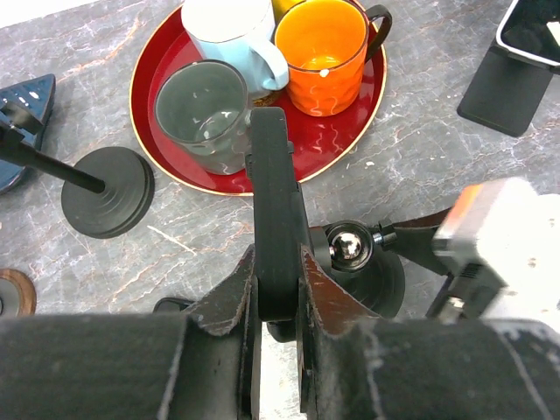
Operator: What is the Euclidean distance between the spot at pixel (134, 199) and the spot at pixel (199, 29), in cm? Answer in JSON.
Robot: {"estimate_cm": 19.3}
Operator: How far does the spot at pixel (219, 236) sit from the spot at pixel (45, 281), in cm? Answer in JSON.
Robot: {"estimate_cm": 21.2}
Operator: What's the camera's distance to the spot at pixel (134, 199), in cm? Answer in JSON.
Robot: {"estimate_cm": 38.2}
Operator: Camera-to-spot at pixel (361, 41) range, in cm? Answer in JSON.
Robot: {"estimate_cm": 32.1}
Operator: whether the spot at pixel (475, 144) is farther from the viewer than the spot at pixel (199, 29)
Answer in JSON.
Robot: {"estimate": true}
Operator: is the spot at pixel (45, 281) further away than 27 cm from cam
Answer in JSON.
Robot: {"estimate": true}
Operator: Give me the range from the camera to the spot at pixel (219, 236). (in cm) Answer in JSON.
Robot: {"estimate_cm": 37.1}
